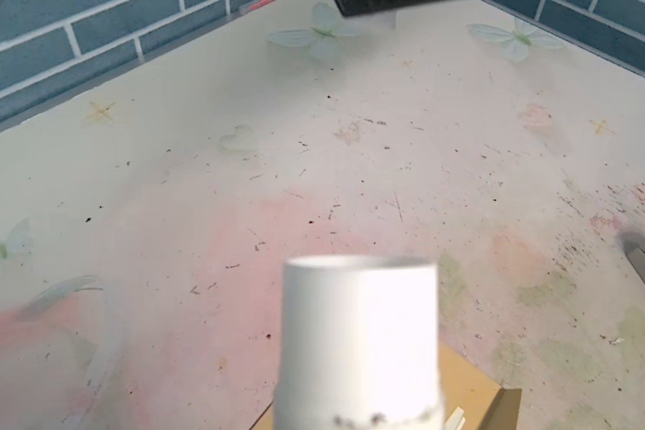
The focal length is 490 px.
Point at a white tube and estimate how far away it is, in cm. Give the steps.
Location: (357, 396)
Edges: (274, 410), (443, 413)
Span in pixels = √((443 − 274)² + (413 − 410)²) = 169 px
Physical span ≈ 2.3 cm
Distance = focal length × physical span ÷ span in pixels = 490 × 2.3 ÷ 169 = 6.7 cm
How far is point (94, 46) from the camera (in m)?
0.504
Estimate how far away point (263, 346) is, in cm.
32.8
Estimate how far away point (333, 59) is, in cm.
54.1
